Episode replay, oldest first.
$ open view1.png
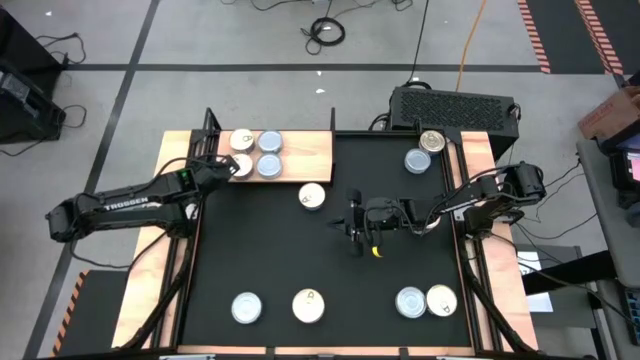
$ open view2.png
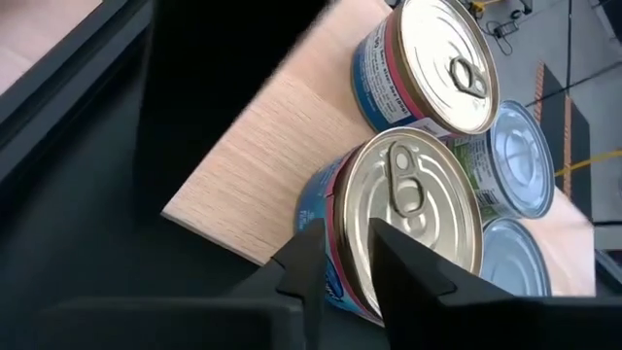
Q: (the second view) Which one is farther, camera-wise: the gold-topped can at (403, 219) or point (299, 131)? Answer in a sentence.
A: I'd go with point (299, 131).
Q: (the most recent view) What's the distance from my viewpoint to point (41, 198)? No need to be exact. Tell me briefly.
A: Approximately 14 cm.
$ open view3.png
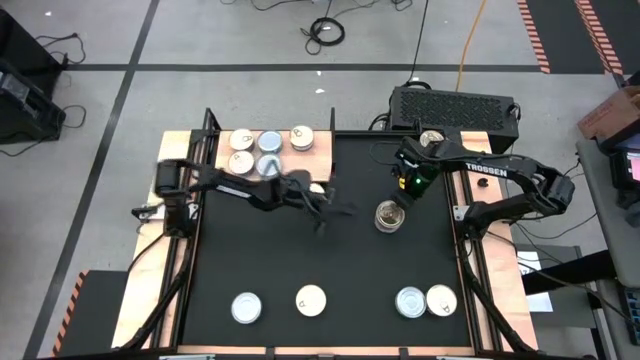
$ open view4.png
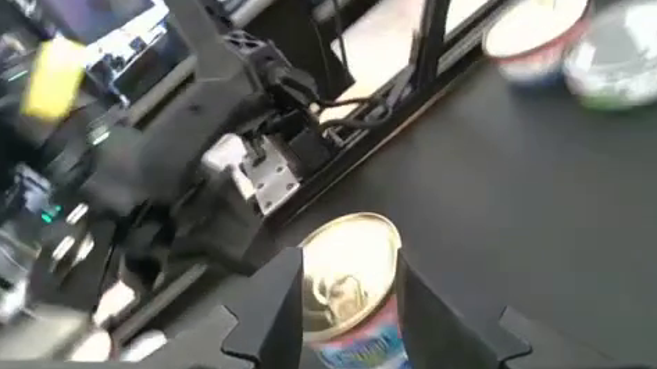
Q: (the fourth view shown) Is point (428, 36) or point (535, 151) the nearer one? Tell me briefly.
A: Closer: point (535, 151)
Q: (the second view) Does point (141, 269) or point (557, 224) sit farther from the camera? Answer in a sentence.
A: Point (557, 224) is farther.
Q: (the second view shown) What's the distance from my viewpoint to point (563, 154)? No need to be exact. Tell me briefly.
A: Approximately 243 cm.
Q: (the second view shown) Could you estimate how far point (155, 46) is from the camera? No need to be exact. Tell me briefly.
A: Roughly 17 cm from the viewpoint.
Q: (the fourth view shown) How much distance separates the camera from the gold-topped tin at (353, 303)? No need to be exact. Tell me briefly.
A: Close to 23 cm.
